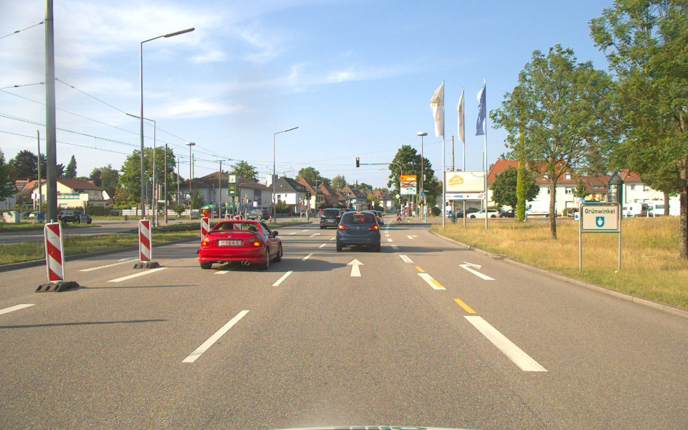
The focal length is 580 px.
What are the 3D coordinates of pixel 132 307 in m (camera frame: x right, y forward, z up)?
(-3.29, 8.77, -1.39)

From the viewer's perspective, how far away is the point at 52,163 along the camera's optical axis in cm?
1987

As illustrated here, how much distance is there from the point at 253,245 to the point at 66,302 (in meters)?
5.08

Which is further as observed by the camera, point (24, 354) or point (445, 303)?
point (445, 303)

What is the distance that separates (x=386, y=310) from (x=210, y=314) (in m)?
2.63

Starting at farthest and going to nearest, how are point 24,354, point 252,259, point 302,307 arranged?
point 252,259
point 302,307
point 24,354

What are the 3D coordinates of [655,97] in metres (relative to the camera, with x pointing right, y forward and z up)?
(9.22, 17.44, 3.29)

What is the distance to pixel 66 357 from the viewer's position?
582 centimetres

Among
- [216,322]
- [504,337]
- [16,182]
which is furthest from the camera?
[16,182]

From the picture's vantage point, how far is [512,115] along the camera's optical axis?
30.4 m

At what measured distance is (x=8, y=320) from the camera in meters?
7.62

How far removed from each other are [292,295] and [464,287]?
3.67 meters

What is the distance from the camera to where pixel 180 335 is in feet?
22.7

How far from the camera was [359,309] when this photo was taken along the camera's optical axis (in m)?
9.00

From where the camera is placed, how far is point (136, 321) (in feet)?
25.2

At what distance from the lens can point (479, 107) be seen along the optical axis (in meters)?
44.8

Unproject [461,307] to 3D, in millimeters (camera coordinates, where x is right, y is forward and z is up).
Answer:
(1782, 9189, -1461)

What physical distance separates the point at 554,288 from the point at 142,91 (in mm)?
20027

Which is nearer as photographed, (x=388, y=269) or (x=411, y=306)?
(x=411, y=306)

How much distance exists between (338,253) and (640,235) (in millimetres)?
14500

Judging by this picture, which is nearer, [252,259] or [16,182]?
[252,259]

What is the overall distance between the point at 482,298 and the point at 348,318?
3.25 m

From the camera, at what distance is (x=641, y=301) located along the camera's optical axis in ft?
34.1
